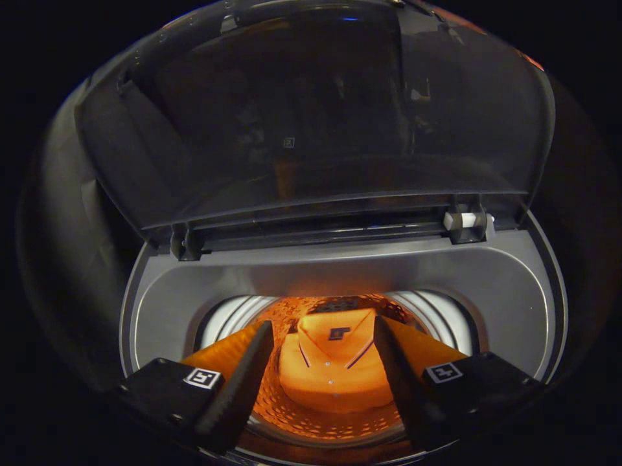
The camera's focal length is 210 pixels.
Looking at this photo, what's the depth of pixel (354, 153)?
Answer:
12.8 centimeters
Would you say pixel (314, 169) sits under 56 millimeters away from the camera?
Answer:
no
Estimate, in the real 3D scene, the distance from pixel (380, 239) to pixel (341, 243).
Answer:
3.2 centimeters
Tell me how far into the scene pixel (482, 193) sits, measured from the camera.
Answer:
12.7 centimeters
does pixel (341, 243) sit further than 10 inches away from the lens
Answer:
no
